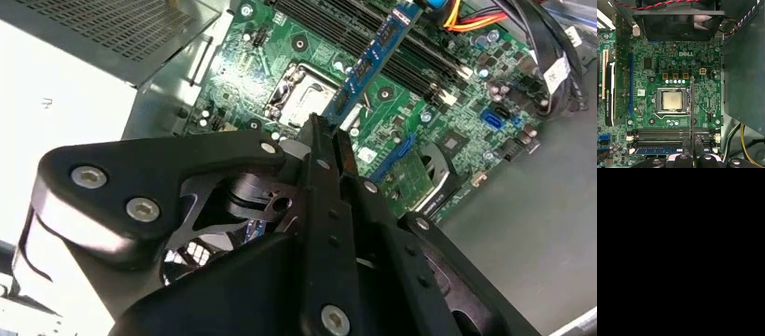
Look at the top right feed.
point-to-point distance the processor socket @ 672,101–the spot at 620,35 (cm):
13.7
the processor socket @ 672,101 depth from viewpoint (cm):
29.2
closer one (the spot at 726,139, the spot at 656,17):
spot at 656,17
the spot at 762,140 depth estimate (cm):
30.6
the spot at 628,162 camera range (cm):
29.1
